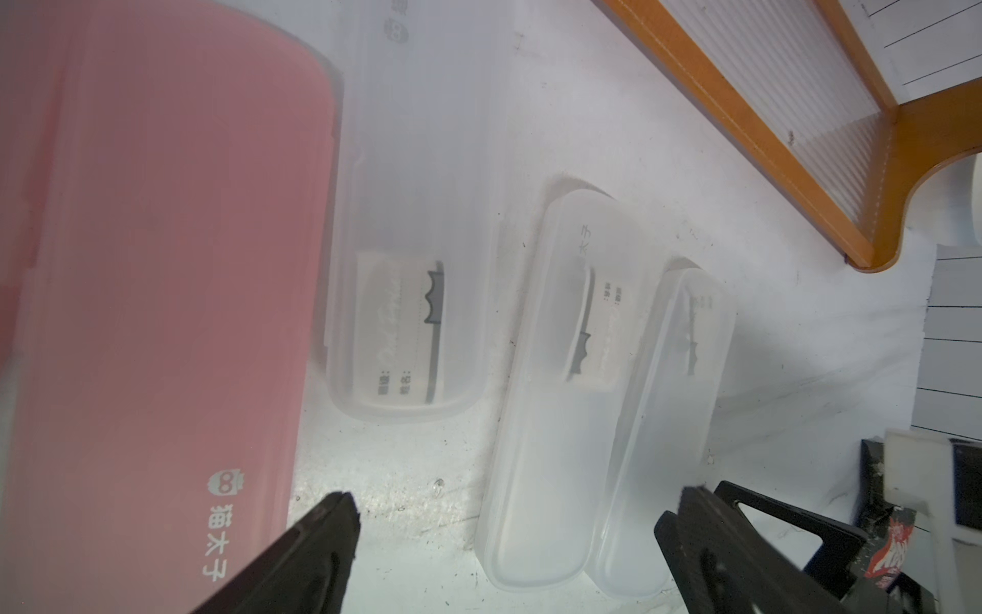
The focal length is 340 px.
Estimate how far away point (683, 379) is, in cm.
27.0
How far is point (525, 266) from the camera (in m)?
0.20
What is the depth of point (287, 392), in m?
0.14
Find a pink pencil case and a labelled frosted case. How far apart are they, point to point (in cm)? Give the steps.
Pink pencil case: at (185, 203), depth ≈ 12.3 cm
Labelled frosted case: at (421, 118), depth ≈ 16.9 cm
Offset across the image ≈ 9.0 cm
Depth offset = 16.9 − 12.3 = 4.6 cm
Distance = √(offset across the image² + depth offset²) = √(9.0² + 4.6²) = 10.1 cm
